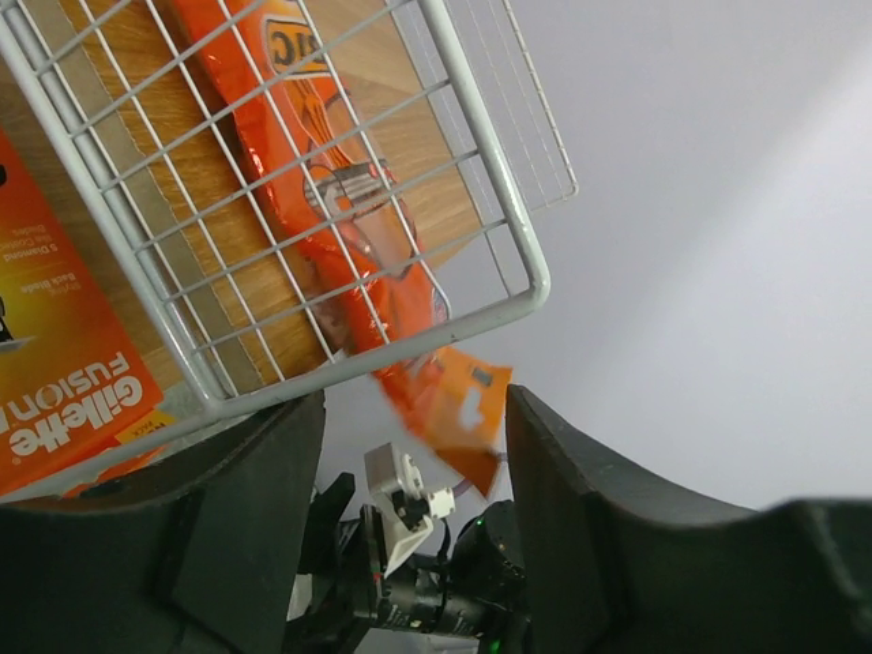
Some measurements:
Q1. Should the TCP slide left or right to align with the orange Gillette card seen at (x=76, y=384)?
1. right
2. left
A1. 2

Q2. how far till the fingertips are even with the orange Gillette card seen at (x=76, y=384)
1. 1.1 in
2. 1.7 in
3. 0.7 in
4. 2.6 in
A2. 2

